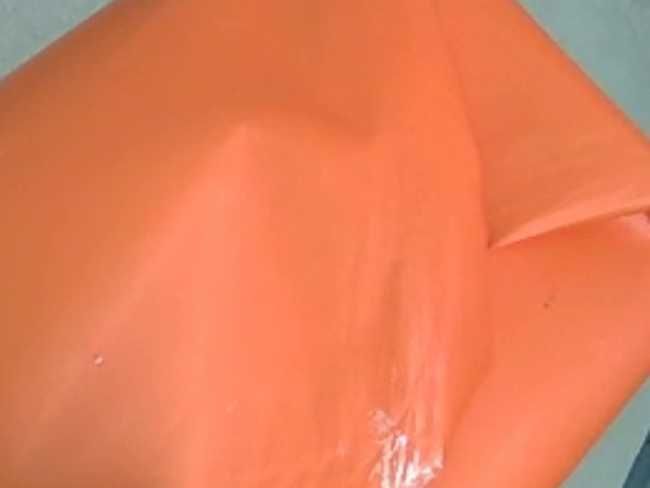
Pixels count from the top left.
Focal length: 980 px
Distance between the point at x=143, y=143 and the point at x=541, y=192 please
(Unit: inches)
approx. 2.2 in

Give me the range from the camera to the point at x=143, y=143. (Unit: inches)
approx. 3.8 in

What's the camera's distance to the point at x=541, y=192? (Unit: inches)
approx. 5.0 in

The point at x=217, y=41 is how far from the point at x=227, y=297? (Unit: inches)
approx. 1.1 in

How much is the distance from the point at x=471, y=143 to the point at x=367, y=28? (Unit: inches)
approx. 0.8 in

